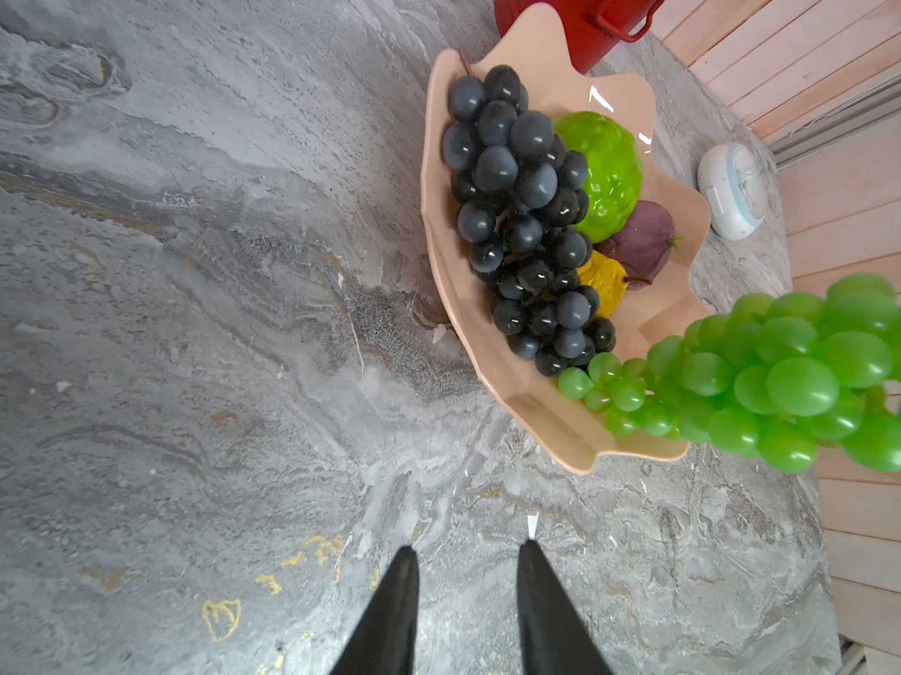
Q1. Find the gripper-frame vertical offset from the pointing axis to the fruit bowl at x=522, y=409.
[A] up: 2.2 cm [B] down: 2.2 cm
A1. B

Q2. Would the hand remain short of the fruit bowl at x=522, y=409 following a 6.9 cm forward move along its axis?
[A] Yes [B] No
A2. A

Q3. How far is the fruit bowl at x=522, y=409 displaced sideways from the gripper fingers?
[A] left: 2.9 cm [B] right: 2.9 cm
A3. B

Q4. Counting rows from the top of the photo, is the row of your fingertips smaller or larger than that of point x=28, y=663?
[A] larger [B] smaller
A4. B

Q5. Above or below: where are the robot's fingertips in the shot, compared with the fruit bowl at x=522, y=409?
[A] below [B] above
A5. A

